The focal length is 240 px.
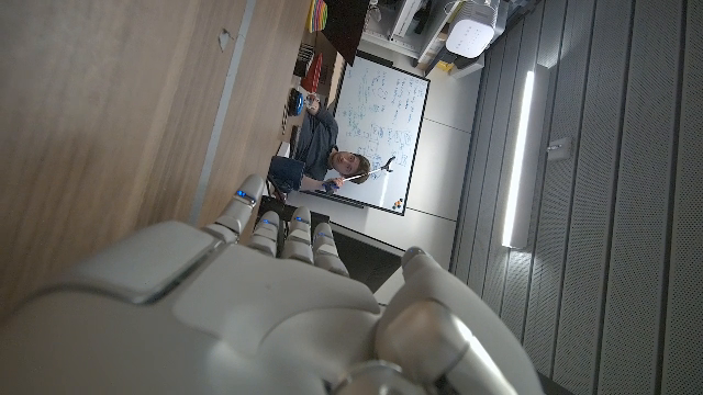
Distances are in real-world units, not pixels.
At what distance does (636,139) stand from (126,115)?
6.225 ft

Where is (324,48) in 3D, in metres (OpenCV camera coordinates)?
(-0.101, -0.651, 1.108)

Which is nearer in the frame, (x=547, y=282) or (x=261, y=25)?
(x=261, y=25)

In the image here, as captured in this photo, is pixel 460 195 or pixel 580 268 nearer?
pixel 580 268

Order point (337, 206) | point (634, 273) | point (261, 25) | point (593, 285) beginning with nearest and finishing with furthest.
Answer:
point (261, 25), point (634, 273), point (593, 285), point (337, 206)

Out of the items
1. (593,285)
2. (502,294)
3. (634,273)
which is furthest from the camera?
(502,294)

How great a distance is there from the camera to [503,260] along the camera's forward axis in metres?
1.819

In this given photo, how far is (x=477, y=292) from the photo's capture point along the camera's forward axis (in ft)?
6.608

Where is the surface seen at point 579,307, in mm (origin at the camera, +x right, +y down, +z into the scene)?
(1222, 507, 1278)

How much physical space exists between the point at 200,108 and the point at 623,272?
1738mm

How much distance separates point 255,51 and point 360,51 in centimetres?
218.1

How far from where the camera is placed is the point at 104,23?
10.9 centimetres

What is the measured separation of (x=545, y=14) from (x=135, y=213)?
9.484 ft

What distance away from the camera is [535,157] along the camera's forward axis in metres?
1.716

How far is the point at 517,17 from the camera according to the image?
2.245 m

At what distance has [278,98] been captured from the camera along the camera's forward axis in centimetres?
44.6

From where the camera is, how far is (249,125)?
1.072 ft

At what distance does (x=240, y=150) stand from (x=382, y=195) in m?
1.857

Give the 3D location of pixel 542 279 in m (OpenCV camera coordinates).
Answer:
(1.209, 0.434, 1.507)

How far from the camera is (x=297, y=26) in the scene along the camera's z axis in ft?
1.526

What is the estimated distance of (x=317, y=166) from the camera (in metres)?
1.731

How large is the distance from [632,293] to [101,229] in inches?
68.67

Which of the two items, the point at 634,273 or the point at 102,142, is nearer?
the point at 102,142
